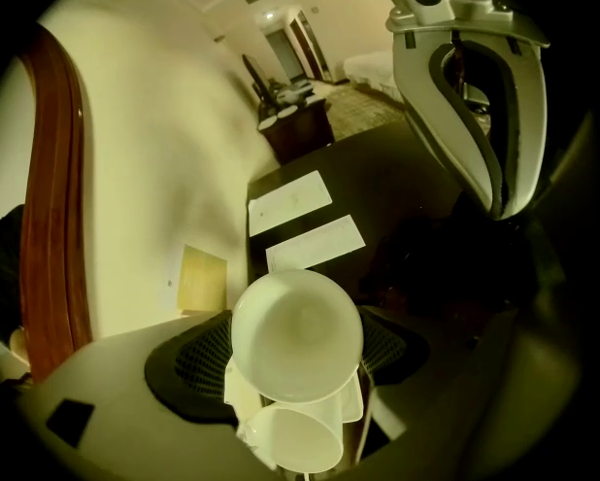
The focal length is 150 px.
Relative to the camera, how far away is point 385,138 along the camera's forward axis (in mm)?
304

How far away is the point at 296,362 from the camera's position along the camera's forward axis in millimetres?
96

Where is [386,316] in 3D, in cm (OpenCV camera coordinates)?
(5.6, 4.9, 8.2)

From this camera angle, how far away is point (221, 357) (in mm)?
84

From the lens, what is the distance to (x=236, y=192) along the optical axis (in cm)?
38.3

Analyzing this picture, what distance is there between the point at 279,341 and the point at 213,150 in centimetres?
46.9

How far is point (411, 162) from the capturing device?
0.837ft

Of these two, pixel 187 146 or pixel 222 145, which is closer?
pixel 187 146

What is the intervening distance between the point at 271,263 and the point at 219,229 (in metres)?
0.13

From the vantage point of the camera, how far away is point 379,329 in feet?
0.26

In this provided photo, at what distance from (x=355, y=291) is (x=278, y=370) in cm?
16.6

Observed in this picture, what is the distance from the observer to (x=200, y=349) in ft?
0.21

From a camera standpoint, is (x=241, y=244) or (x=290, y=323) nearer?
(x=290, y=323)

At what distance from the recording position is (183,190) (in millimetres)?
219

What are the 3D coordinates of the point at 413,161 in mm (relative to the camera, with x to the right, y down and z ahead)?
(250, -170, 254)

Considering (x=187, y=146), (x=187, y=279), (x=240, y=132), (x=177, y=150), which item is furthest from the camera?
(x=240, y=132)

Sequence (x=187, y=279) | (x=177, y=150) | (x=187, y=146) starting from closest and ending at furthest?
(x=187, y=279)
(x=177, y=150)
(x=187, y=146)

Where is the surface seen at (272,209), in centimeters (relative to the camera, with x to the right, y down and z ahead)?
(-6.9, -7.8, 35.6)

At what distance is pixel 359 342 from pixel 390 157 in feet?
1.19

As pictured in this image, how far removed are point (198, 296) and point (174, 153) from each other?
28.4 centimetres

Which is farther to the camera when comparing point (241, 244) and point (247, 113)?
point (247, 113)

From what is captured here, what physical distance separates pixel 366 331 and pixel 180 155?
0.41m

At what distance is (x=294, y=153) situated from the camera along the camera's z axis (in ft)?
3.38
